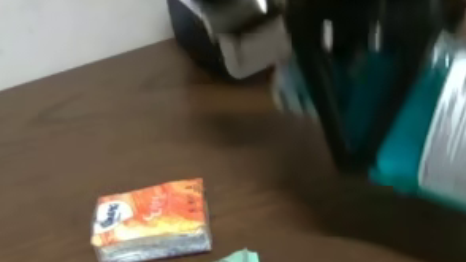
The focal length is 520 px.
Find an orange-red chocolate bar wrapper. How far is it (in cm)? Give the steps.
Position in the image: (149, 224)
Opposite edges: (92, 232), (207, 214)
Apparent span = sqrt((207 - 92)^2 + (232 - 214)^2) = 116 px
True span: about 7.4 cm
Distance = focal length * true span / apparent span = 520 * 7.4 / 116 = 33.2 cm
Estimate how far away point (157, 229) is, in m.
0.320
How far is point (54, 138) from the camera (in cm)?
47.8
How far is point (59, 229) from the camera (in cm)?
37.3
